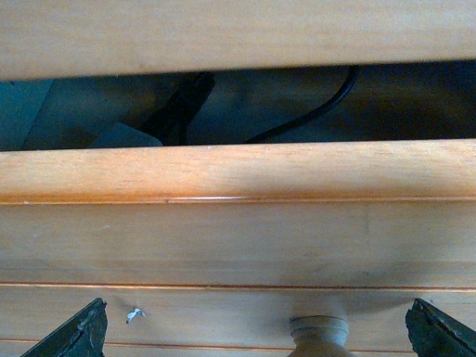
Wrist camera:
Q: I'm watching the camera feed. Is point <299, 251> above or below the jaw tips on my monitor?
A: above
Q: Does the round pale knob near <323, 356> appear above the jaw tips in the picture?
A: no
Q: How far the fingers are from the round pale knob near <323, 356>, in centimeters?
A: 2.4 cm
